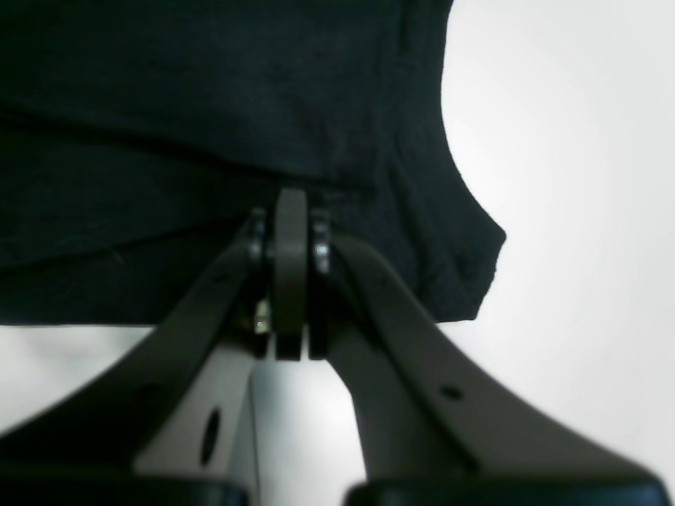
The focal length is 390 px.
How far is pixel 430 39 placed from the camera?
199 millimetres

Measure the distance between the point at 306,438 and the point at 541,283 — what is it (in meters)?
0.139

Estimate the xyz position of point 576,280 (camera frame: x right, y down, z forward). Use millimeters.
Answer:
(120, 14, 208)

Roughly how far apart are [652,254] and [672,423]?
8.7 centimetres

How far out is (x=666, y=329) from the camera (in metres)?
0.215

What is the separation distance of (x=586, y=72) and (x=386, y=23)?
0.360 ft

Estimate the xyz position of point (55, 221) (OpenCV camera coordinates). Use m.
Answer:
(-0.127, -0.014, 0.161)

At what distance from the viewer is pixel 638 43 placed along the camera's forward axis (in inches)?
8.76

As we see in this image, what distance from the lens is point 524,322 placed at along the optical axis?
20.2cm

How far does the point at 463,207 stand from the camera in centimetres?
19.7

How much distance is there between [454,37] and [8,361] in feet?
0.876

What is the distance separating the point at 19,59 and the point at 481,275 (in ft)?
0.789

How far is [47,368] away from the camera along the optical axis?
16.2 centimetres

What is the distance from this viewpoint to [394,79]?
0.636 feet

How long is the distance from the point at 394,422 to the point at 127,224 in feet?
0.497

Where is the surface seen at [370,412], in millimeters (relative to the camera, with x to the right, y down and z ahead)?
(6, 32, 78)

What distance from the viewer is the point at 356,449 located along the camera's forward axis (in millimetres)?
184

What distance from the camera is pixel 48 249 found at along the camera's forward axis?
0.523ft
